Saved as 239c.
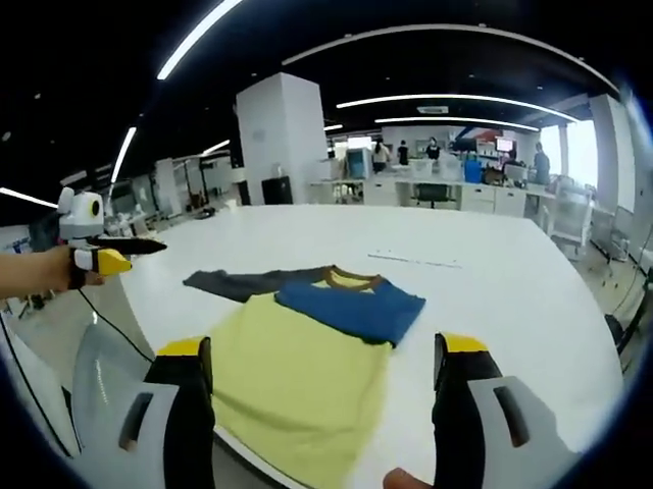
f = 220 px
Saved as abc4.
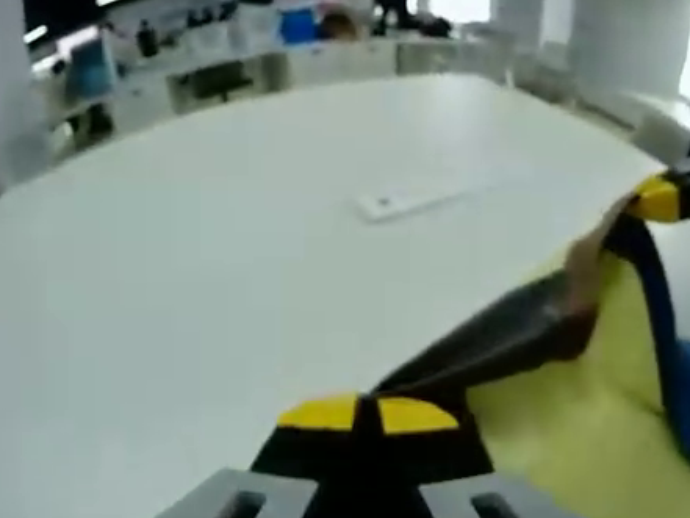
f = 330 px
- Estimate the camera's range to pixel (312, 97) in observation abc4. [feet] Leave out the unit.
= 2.3
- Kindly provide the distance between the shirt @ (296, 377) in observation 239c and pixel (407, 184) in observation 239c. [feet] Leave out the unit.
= 9.9
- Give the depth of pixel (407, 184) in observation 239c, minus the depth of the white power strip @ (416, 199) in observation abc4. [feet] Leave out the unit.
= 8.0
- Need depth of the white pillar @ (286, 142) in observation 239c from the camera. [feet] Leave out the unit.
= 9.2
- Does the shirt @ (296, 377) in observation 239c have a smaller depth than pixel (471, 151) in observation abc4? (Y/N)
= Y
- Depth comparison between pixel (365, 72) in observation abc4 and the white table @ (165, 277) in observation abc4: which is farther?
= pixel (365, 72) in observation abc4
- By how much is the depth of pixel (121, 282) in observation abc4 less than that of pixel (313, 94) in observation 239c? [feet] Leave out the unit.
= 9.2
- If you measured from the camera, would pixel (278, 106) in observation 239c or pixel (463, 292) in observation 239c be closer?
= pixel (463, 292) in observation 239c
